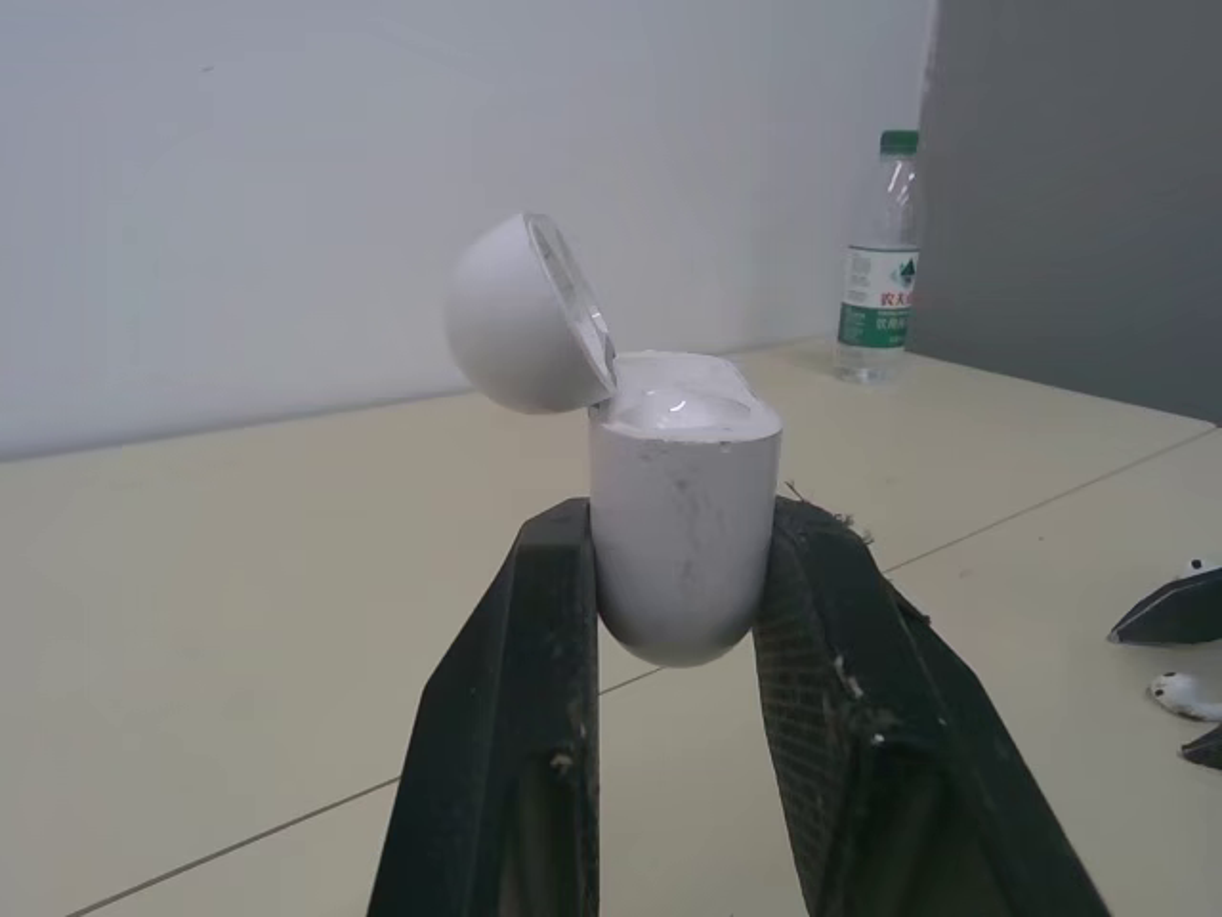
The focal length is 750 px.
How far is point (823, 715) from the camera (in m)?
0.07
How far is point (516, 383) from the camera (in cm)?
7.9
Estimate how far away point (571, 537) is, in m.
0.08
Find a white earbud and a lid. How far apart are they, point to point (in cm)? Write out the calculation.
White earbud: pixel (1173, 688), depth ≈ 26.7 cm
Lid: pixel (527, 335), depth ≈ 7.4 cm
Gap in the image plane ≈ 23.2 cm
Depth gap = 26.7 − 7.4 = 19.3 cm
Distance = √(gap in the image plane² + depth gap²) = √(23.2² + 19.3²) = 30.2 cm
